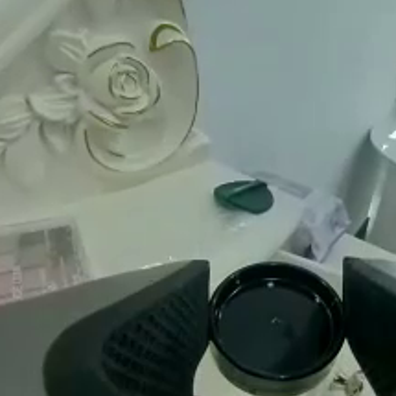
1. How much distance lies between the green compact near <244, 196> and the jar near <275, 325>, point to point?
about 16.0 cm
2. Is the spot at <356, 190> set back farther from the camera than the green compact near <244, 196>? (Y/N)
Y
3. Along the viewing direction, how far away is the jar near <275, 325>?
about 9.7 cm
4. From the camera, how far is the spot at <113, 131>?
about 23.2 cm
